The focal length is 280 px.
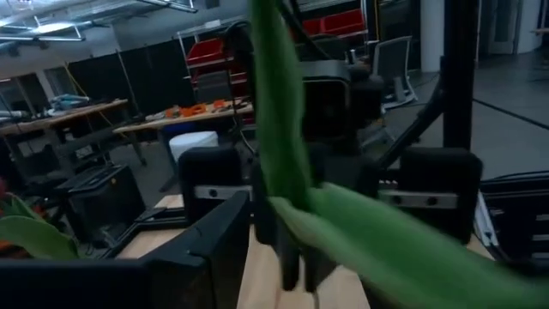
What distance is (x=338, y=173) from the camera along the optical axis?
0.169m

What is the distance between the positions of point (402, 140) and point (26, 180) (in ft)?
12.723

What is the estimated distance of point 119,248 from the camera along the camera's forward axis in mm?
643

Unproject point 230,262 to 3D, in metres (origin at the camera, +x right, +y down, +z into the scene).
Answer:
(-0.012, 0.028, 0.074)

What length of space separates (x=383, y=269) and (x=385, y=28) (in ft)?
16.734

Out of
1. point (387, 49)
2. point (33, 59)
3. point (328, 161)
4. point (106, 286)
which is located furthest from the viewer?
point (33, 59)

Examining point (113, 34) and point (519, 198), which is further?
point (113, 34)

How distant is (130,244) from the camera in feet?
2.180

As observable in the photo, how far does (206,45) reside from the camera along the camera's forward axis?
3.957 meters

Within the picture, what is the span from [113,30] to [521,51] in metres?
7.170

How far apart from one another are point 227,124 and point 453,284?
3.087m

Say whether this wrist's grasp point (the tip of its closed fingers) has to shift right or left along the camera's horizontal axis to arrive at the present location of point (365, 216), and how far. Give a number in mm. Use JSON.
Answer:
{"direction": "right", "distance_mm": 18}

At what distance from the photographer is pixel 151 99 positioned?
438.9 centimetres

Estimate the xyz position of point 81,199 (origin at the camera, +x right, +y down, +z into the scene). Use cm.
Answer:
(-149.1, 32.4, 210.1)

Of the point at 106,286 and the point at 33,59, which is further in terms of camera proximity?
the point at 33,59

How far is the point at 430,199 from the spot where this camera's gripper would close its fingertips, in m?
0.100

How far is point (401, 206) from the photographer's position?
170 mm

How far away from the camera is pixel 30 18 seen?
433.6 centimetres

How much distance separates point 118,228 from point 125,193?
0.962 feet

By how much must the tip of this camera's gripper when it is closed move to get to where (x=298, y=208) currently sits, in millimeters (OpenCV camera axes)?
(-2, -1, -11)

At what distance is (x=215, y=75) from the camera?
331.9 cm

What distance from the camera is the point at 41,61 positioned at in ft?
14.972

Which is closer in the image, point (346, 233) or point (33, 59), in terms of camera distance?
point (346, 233)

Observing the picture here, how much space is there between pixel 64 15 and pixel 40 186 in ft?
10.964

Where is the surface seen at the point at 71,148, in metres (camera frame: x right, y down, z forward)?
(-2.328, -0.103, 3.129)

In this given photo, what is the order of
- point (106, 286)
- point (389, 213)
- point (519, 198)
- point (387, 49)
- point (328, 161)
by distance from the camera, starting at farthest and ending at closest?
1. point (387, 49)
2. point (519, 198)
3. point (328, 161)
4. point (389, 213)
5. point (106, 286)

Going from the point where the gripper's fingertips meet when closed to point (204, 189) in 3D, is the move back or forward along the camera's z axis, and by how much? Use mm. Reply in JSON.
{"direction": "forward", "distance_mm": 88}
